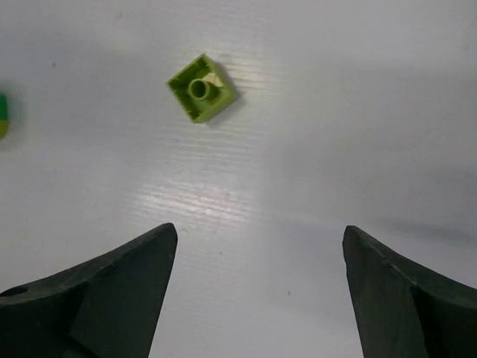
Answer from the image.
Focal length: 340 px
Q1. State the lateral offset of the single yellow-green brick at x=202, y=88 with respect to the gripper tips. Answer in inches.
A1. Left: 1.6 inches.

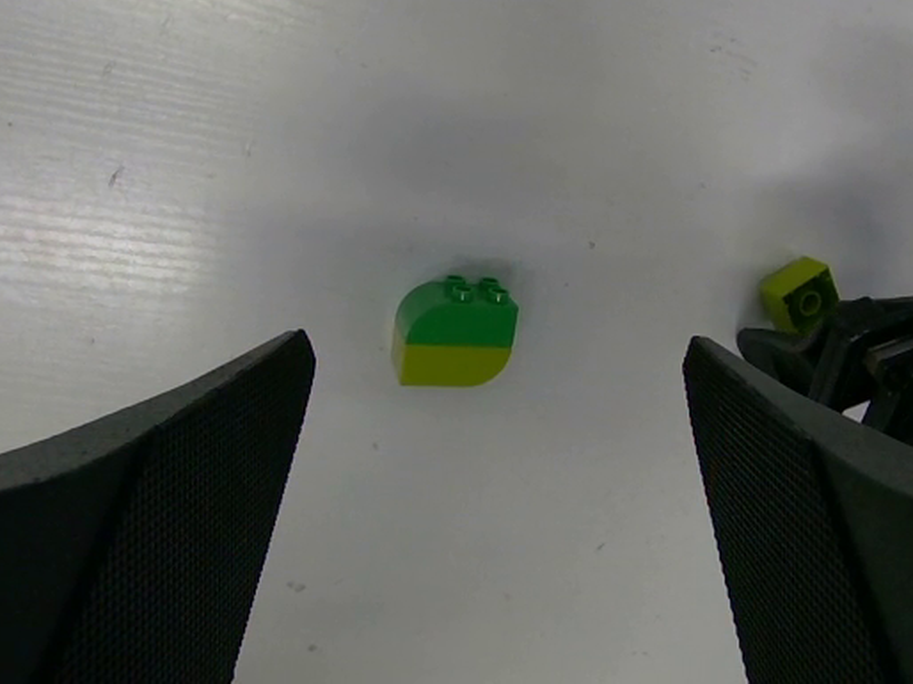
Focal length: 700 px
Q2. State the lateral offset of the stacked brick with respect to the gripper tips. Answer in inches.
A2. Left: 0.9 inches.

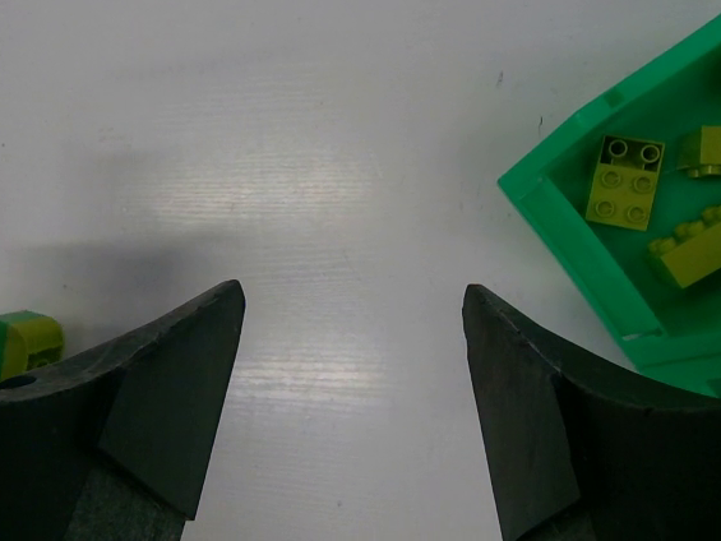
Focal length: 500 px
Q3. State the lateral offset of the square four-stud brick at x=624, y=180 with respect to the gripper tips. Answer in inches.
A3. Right: 5.5 inches.

